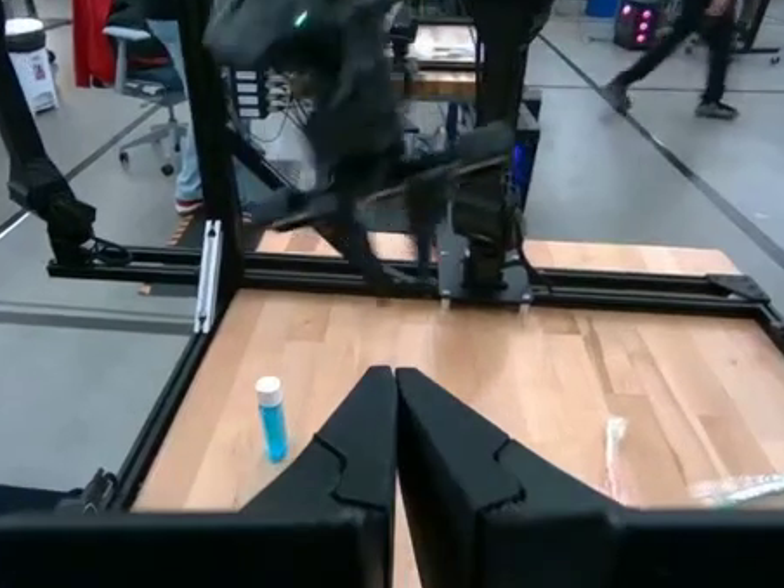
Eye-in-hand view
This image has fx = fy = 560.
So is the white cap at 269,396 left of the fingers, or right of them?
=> left
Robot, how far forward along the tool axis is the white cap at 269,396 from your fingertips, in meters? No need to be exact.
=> 0.36
